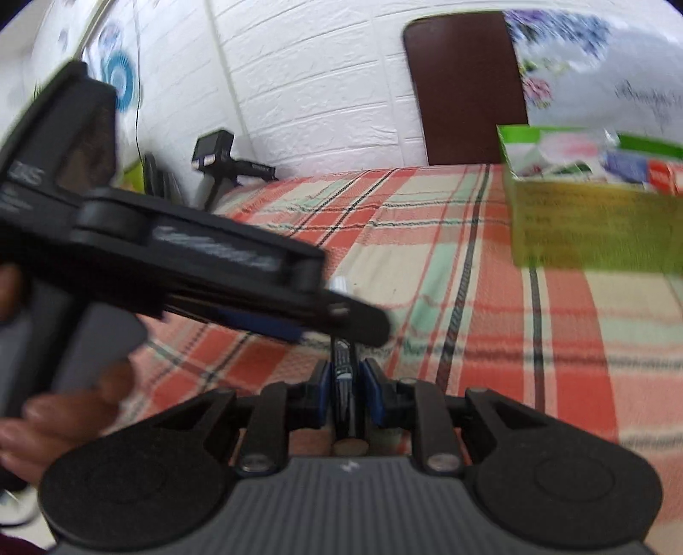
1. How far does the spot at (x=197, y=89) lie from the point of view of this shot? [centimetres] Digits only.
54.9
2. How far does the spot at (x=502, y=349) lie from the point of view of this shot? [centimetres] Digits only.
15.3
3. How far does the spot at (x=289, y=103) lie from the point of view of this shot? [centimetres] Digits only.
51.1
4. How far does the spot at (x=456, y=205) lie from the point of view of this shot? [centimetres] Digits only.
30.7
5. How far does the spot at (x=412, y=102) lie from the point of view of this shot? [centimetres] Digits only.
43.4
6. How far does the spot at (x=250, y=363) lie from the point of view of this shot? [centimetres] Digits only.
19.4
